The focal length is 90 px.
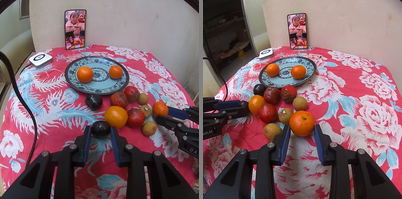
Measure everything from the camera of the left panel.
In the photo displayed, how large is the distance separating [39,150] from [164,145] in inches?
8.44

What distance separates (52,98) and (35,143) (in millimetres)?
90

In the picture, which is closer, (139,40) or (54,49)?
(54,49)

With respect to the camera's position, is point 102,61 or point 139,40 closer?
point 102,61

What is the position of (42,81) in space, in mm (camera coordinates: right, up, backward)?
(-135, 45, -190)

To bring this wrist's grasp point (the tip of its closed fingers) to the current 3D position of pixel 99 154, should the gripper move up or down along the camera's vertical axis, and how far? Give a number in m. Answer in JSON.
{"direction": "down", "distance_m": 0.035}

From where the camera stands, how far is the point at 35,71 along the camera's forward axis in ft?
0.700

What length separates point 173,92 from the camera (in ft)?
0.742

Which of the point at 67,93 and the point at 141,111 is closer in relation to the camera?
the point at 141,111

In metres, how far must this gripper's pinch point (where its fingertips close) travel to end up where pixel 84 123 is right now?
0.028

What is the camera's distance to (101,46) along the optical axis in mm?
342

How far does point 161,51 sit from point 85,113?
54.5 centimetres

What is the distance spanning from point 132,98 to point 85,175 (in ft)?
0.481

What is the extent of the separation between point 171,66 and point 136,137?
2.154ft

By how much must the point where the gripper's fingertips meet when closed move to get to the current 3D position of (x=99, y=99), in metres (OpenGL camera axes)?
(0.000, 0.042, -0.023)

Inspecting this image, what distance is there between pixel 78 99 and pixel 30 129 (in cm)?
10.6

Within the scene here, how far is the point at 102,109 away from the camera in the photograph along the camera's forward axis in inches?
6.31

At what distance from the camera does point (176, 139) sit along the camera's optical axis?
13.3 cm

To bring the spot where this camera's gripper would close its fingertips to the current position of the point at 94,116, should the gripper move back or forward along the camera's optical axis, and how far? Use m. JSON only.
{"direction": "forward", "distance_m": 0.023}

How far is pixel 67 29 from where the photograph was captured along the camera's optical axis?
24.6 cm

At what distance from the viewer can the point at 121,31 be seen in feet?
1.012

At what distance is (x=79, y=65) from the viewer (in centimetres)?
23.3

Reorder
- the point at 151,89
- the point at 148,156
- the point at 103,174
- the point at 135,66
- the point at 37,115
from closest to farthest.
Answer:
the point at 148,156, the point at 103,174, the point at 37,115, the point at 151,89, the point at 135,66

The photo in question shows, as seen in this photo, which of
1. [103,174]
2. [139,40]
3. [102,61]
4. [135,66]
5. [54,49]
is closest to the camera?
[103,174]

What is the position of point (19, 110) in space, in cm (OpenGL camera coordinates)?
(-16.0, -2.0, -13.7)

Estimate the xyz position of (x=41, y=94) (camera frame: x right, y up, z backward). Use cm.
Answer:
(-12.1, 1.1, -16.9)

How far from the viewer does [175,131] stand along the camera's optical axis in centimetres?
10.1
